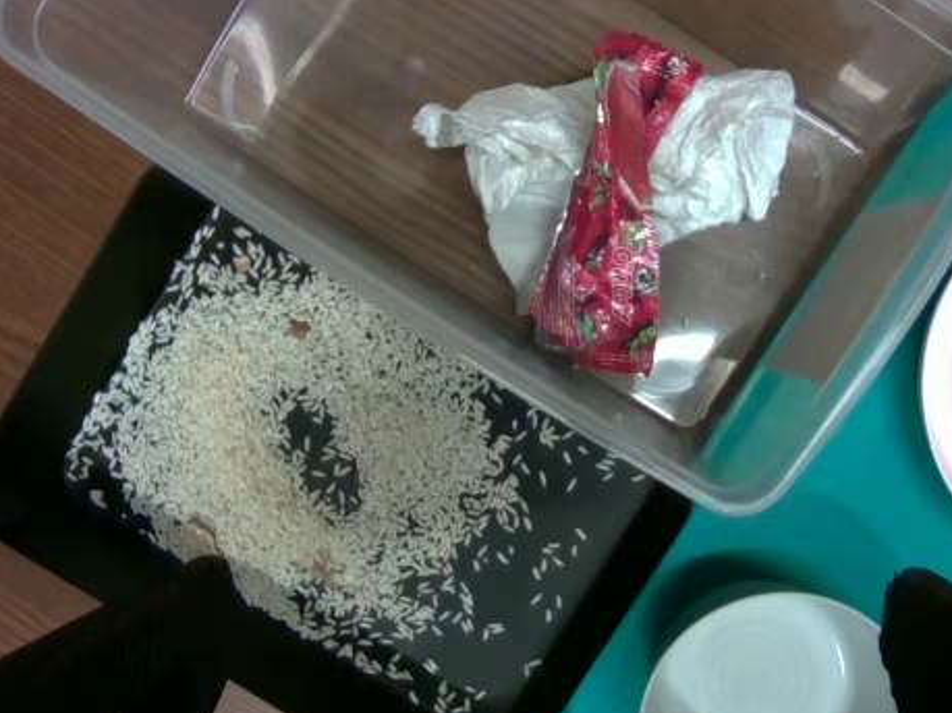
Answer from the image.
For a student exercise: find the displacement, in the gripper frame, from the fingertips to the white napkin located at (523, 127). In centimetres, please. Round it. Return JSON. Use signs: + is right and up and forward.
Answer: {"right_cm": -2, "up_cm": 4, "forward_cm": 20}
how far sideways is the black tray located at (61, 533) from the tool tip
In centimetres, please. Round it. Return JSON. Count right as positive.
Answer: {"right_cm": -24}
How far are the tips of the gripper jaws from the red wrapper located at (596, 293)? In centimetres, please. Round it. Return JSON.
Answer: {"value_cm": 18}
Tool tip moves 40 cm along its heading. Still short of the black tray located at (61, 533) afterwards? Return JSON.
Answer: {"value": false}
